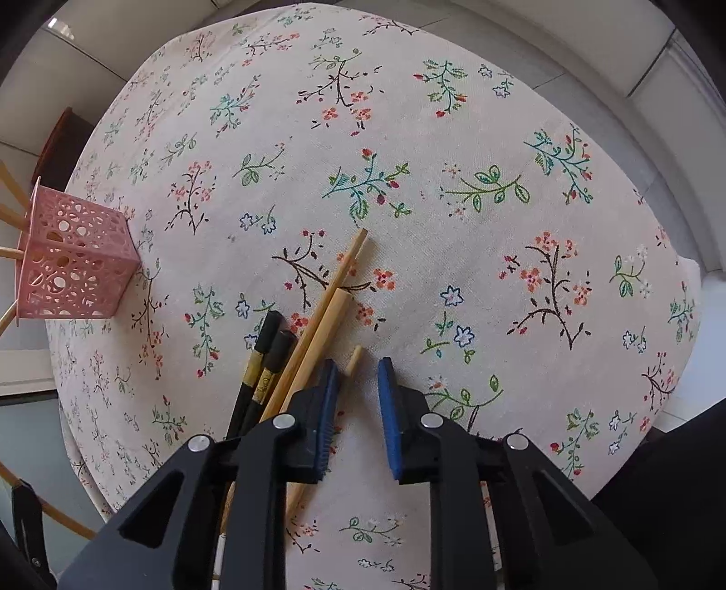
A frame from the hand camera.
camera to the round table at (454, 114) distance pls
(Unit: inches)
4.8 inches
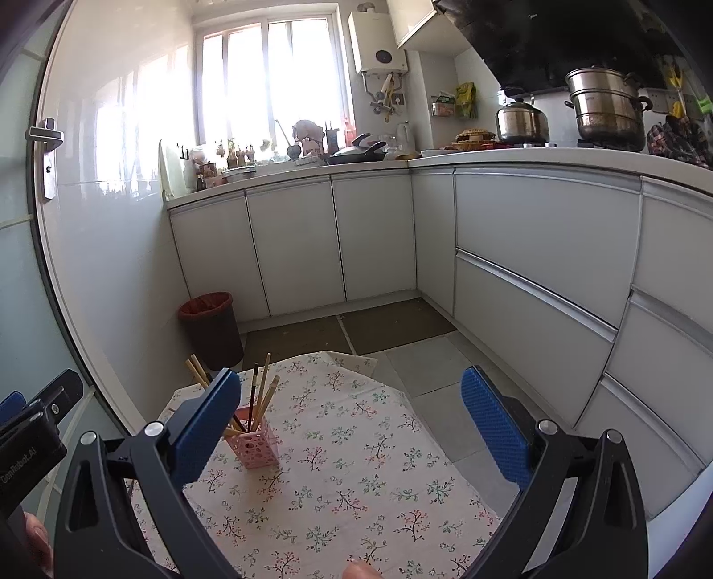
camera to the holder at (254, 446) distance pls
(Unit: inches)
15.7 inches
